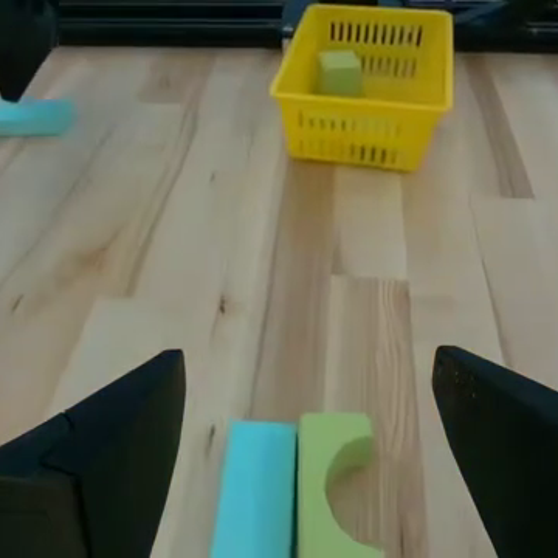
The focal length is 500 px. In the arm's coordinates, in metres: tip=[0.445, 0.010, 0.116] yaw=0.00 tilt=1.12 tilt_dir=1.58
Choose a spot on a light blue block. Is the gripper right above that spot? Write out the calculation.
Light blue block: at (254, 489)
Where the gripper would land: (299, 522)
Gap right in the image ≈ -0.016 m
Gap up in the image ≈ 0.018 m
Image right, in the arm's axes = (cos(yaw), sin(yaw)) = (cos(0.00), sin(0.00)) = (1.000, 0.000)
Image up, in the arm's axes = (-sin(yaw), cos(yaw)) = (0.000, 1.000)
Move = gap right * image right + gap up * image up = -0.016 * (1.000, 0.000) + 0.018 * (0.000, 1.000) = (-0.016, 0.018) m
New position = tip + move = (0.445, 0.010) + (-0.016, 0.018) = (0.429, 0.028) m
Distance to move = sqrt((-0.016)^2 + 0.018^2) = 0.024 m
Lined up (within 0.02 m)? 0.024 >= 0.02, so no
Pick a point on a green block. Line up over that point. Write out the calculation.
Green block: at (313, 481)
Where the gripper would land: (299, 522)
Gap right in the image ≈ 0.006 m
Gap up in the image ≈ 0.014 m
Image right, in the arm's axes = (cos(yaw), sin(yaw)) = (cos(0.00), sin(0.00)) = (1.000, 0.000)
Image up, in the arm's axes = (-sin(yaw), cos(yaw)) = (0.000, 1.000)
Move = gap right * image right + gap up * image up = 0.006 * (1.000, 0.000) + 0.014 * (0.000, 1.000) = (0.006, 0.014) m
New position = tip + move = (0.445, 0.010) + (0.006, 0.014) = (0.451, 0.024) m
Distance to move = sqrt(0.006^2 + 0.014^2) = 0.015 m
Lined up before the move (within 0.02 m)? 0.015 < 0.02, so yes
